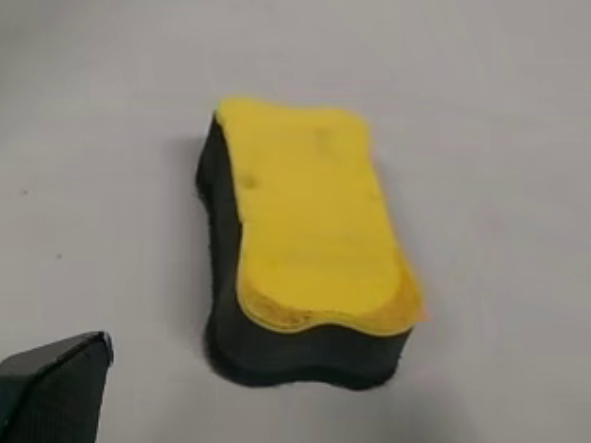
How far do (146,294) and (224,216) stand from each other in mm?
22

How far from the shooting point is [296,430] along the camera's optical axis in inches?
5.13

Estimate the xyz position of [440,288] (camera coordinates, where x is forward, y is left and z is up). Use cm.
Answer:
(16.7, -3.2, -1.5)

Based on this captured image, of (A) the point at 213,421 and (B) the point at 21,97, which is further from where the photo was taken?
(B) the point at 21,97

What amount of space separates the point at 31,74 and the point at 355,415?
11.9 cm

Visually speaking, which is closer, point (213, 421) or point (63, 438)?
point (63, 438)

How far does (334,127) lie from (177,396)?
0.07m

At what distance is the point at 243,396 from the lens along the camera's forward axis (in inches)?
5.27

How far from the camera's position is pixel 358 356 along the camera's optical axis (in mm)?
131

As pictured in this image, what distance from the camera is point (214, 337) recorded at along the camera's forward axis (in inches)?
5.63

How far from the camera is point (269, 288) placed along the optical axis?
125 millimetres

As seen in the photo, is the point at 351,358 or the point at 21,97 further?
the point at 21,97

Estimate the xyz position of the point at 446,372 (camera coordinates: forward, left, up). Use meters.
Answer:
(0.149, -0.030, -0.030)

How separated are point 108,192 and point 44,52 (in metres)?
0.06

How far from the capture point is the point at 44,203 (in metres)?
0.16

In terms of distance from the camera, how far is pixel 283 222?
13.9 centimetres

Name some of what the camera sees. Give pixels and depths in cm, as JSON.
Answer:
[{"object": "eraser", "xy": [307, 243], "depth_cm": 13.6}]

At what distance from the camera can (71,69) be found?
19.6cm
